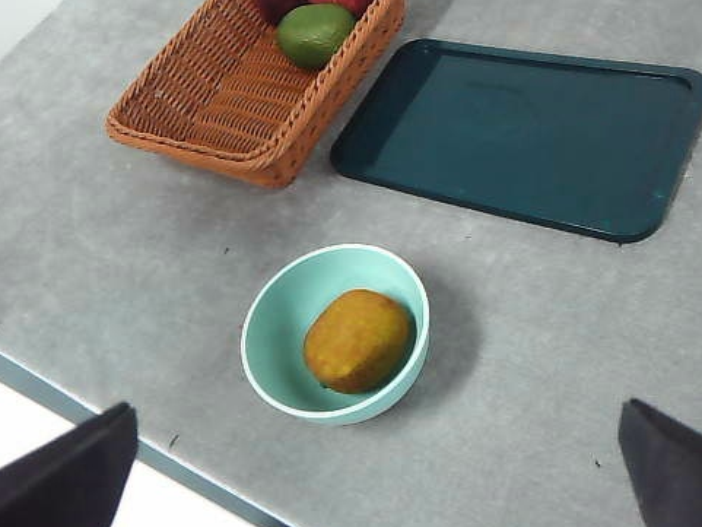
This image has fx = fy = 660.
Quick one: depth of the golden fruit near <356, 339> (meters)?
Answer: 0.403 meters
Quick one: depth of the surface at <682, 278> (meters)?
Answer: 0.407 meters
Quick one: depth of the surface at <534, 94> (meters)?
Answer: 0.528 meters
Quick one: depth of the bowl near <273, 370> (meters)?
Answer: 0.420 meters
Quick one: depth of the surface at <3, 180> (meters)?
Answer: 0.685 meters
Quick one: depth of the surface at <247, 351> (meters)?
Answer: 0.409 meters
